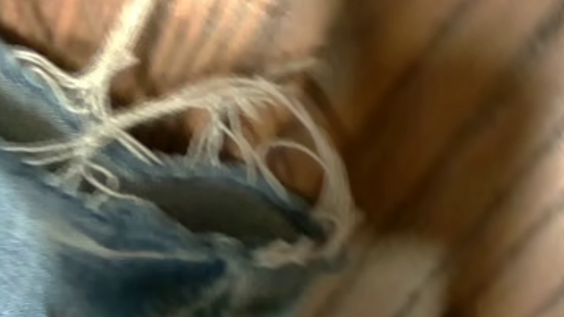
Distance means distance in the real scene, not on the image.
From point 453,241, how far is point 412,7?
37 mm

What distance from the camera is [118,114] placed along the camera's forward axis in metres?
0.079

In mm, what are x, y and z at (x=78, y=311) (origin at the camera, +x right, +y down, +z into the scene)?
(-39, 30, 96)

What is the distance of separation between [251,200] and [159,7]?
0.032m

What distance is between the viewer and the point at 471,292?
85 mm

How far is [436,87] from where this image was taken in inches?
2.81

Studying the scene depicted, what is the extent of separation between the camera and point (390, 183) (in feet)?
0.257

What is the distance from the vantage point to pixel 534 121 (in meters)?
0.072

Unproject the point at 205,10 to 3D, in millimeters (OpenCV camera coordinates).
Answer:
(-11, -20, 71)

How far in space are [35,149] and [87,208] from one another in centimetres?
1.3

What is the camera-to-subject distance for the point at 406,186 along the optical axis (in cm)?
7.8

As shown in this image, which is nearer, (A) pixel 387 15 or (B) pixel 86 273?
(A) pixel 387 15

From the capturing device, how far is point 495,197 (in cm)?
7.7

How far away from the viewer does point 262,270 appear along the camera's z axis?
8.7 cm

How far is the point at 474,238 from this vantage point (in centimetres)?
8.1

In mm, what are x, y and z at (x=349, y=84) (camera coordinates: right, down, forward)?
(9, -10, 73)

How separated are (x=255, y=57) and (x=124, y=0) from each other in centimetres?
2.0

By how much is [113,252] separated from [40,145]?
0.022 m
